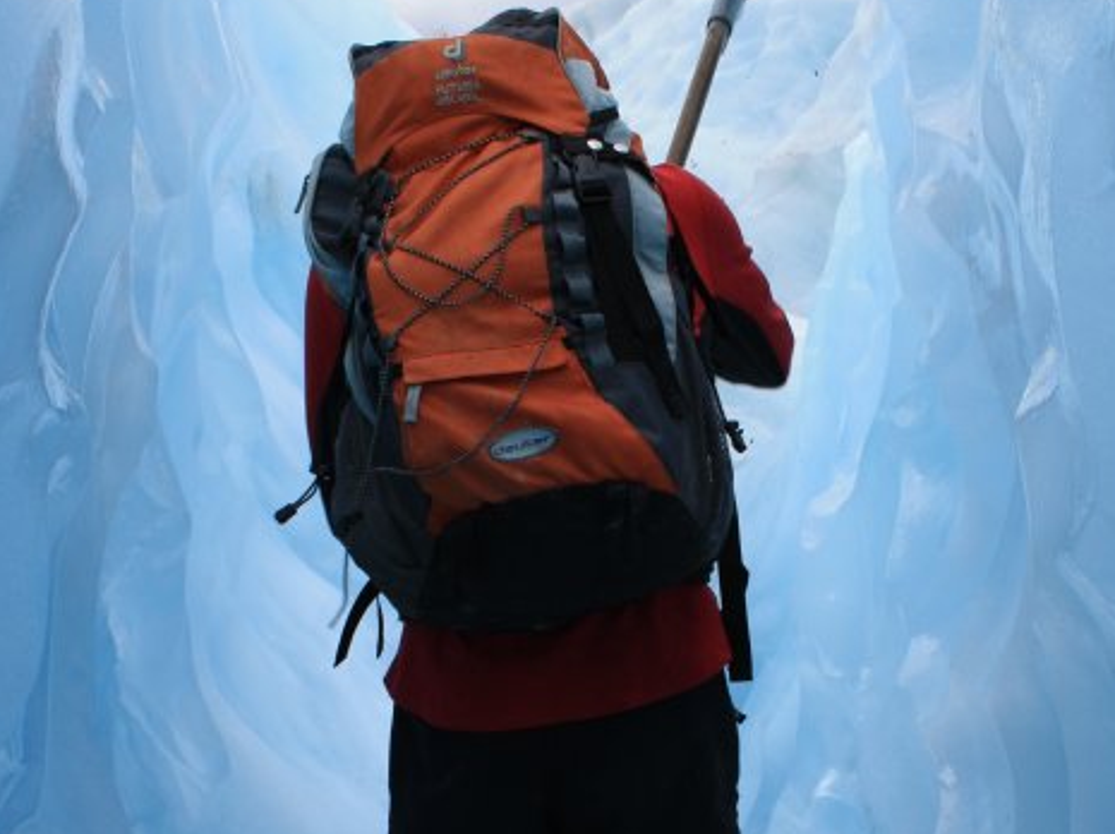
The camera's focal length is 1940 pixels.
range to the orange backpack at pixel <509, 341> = 218.7 centimetres
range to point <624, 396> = 218.7 centimetres
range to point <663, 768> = 243.1 centimetres
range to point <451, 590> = 219.5 centimetres
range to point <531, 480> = 215.6 centimetres
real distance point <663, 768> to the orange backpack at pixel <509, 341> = 57.6 centimetres
